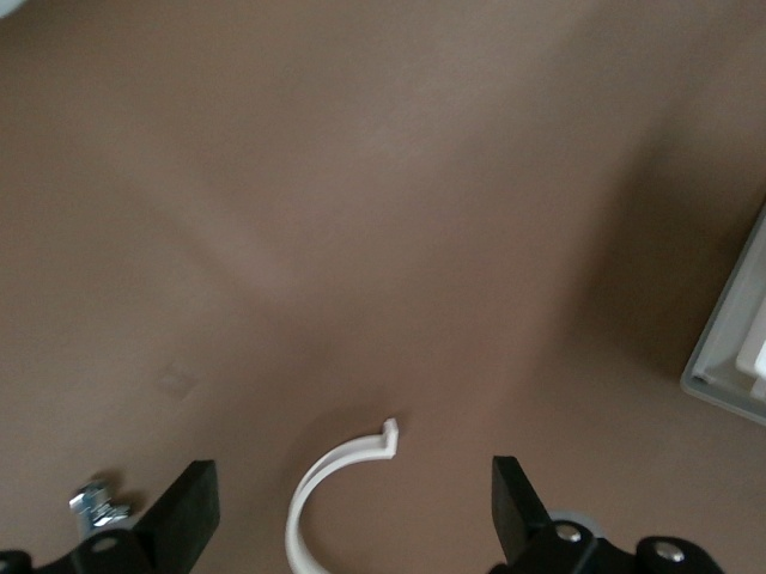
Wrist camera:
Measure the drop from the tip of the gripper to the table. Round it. 10 in
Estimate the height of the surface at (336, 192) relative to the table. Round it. 0 in
